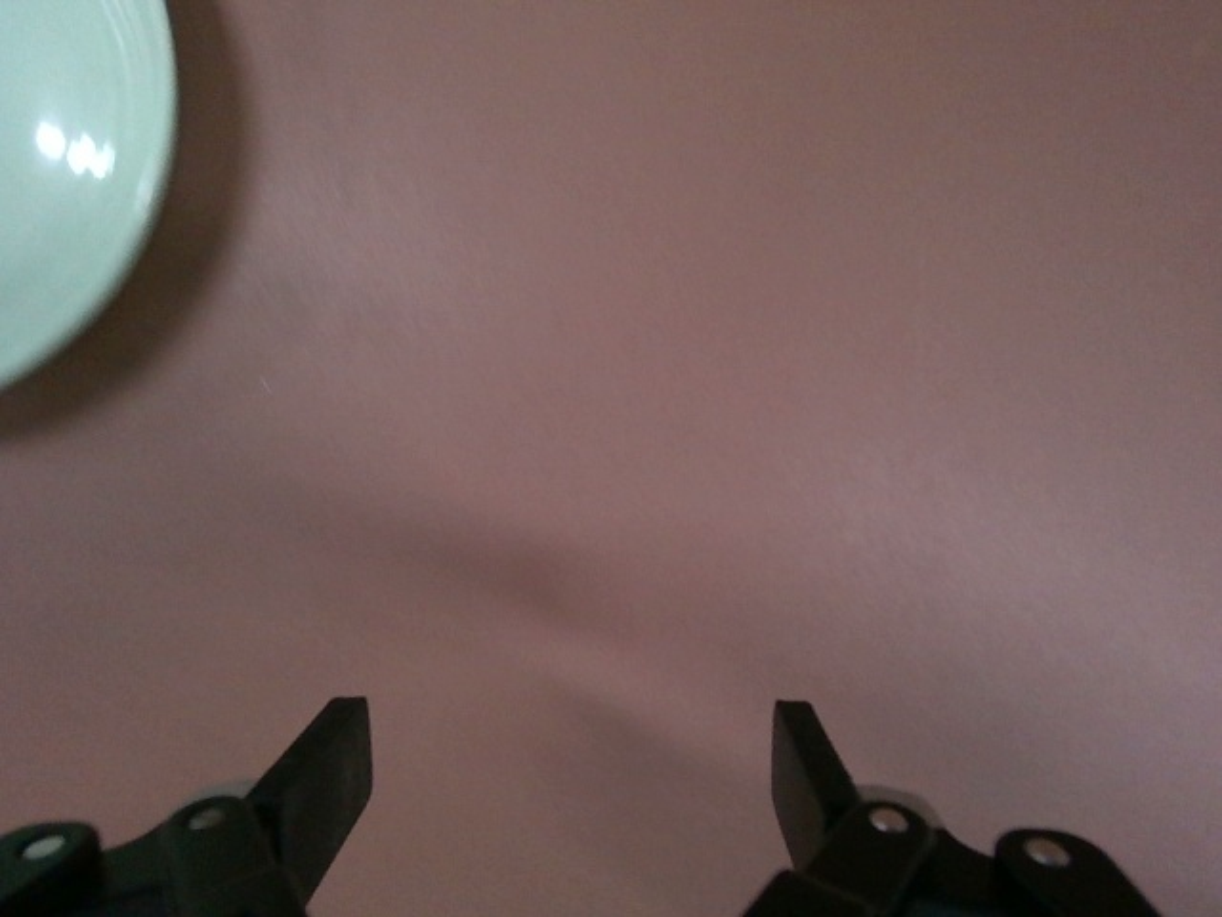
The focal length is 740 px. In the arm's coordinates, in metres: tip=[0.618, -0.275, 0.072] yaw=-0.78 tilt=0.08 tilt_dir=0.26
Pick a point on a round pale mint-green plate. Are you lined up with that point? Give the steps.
Round pale mint-green plate: pixel (86, 65)
Spot straight below the gripper: (576, 653)
Error right in the picture ≈ -0.145 m
Error up in the picture ≈ 0.187 m
Picture right, in the arm's axes = (cos(yaw), sin(yaw)) = (cos(-0.78), sin(-0.78)) = (0.711, -0.703)
Picture up, in the arm's axes = (-sin(yaw), cos(yaw)) = (0.703, 0.711)
Move = error right · picture right + error up · picture up = -0.145 · (0.711, -0.703) + 0.187 · (0.703, 0.711) = (0.028, 0.235) m
New position = tip + move = (0.618, -0.275) + (0.028, 0.235) = (0.646, -0.040) m
Length of the move = √(0.028² + 0.235²) = 0.237 m
Lined up (within 0.02 m)? 0.237 ≥ 0.02, so no
